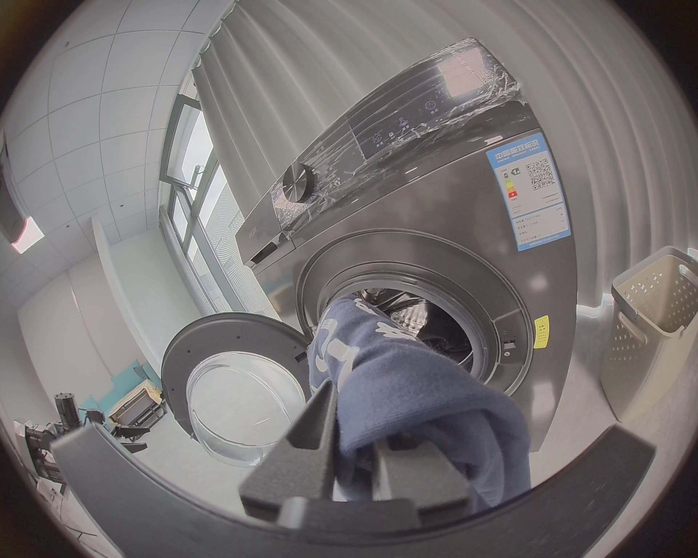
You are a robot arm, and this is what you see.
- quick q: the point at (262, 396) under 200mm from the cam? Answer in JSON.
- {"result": false}
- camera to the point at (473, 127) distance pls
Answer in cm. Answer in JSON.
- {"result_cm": 12.9}
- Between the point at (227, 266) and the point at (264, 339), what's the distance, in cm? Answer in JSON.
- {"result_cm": 243.8}
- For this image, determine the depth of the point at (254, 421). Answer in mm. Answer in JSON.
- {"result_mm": 339}
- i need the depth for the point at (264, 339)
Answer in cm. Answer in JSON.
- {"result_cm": 37.9}
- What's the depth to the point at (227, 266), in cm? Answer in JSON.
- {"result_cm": 229.7}
